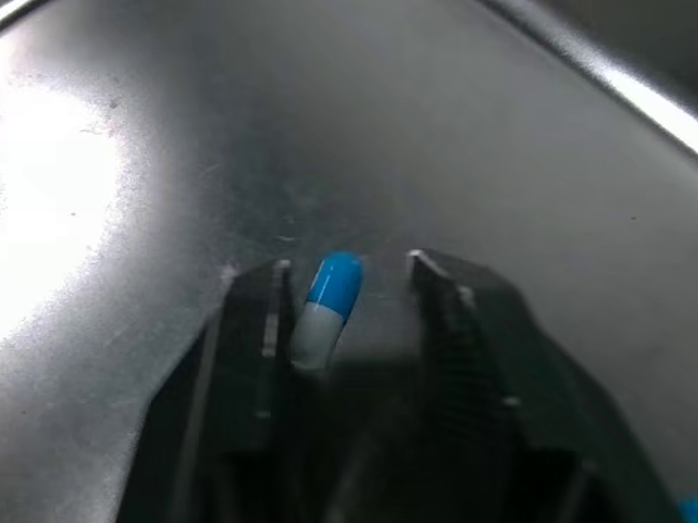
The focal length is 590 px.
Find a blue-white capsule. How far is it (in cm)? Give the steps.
Location: (335, 287)
Opposite edges: (302, 370), (349, 253)
Size in pixels = √((349 − 302)² + (370 − 253)²) = 126 px
Real size ≈ 2.3 cm
Depth = focal length × real size / size in pixels = 590 × 2.3 / 126 = 10.8 cm
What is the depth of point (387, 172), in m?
0.115
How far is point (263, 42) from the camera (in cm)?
13.2
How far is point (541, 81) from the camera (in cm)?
12.1
